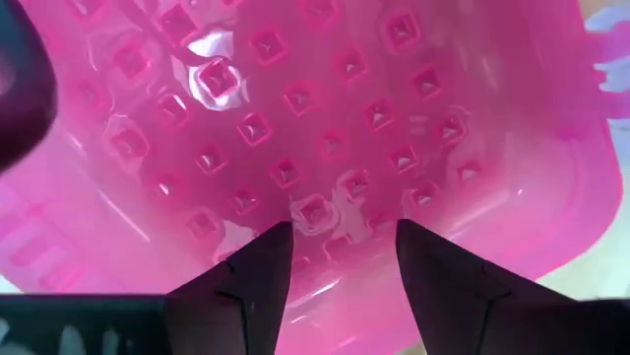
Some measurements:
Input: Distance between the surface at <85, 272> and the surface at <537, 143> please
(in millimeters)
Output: 170
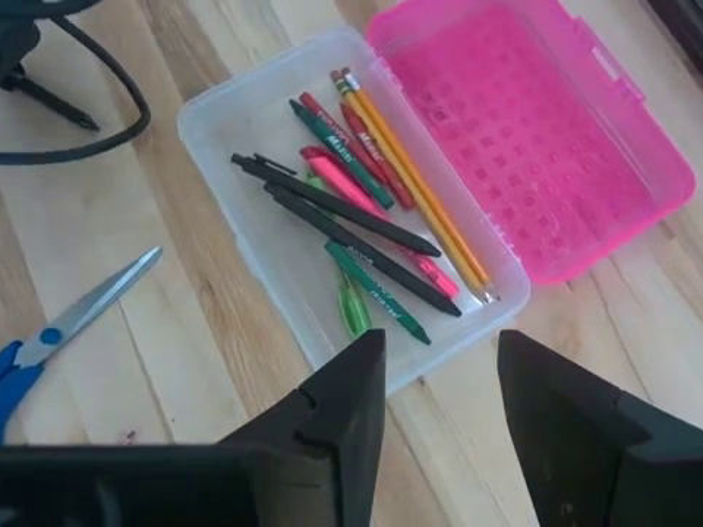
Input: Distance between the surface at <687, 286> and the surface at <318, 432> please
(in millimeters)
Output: 330
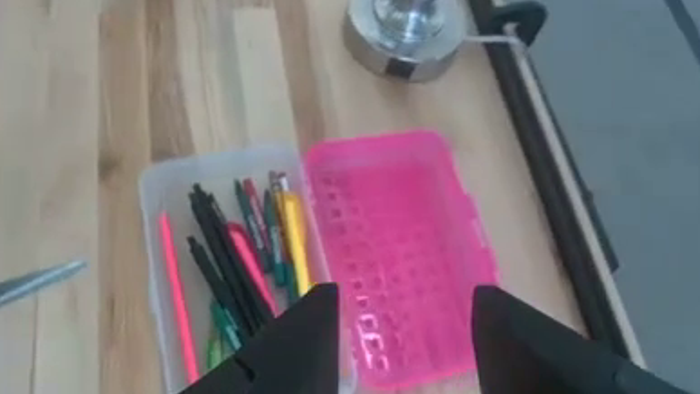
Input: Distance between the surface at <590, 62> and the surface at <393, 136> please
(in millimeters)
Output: 1568
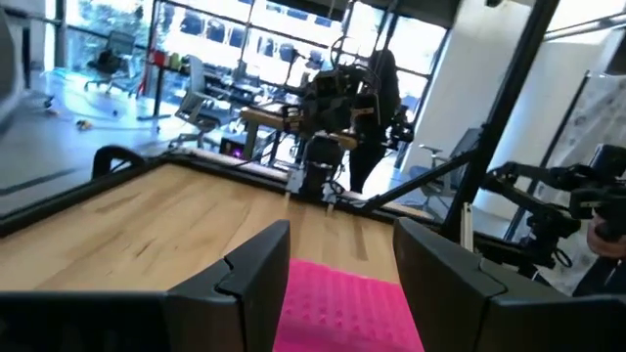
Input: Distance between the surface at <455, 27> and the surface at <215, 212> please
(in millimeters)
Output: 4214
